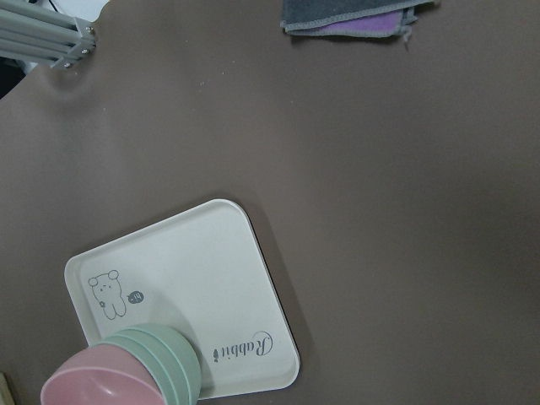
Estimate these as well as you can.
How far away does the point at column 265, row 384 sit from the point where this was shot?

17.5 in

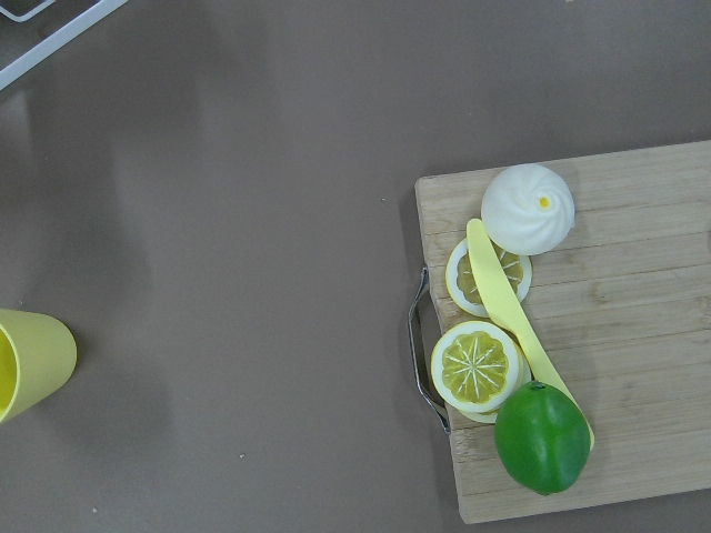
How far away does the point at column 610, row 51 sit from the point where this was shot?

14.9 in

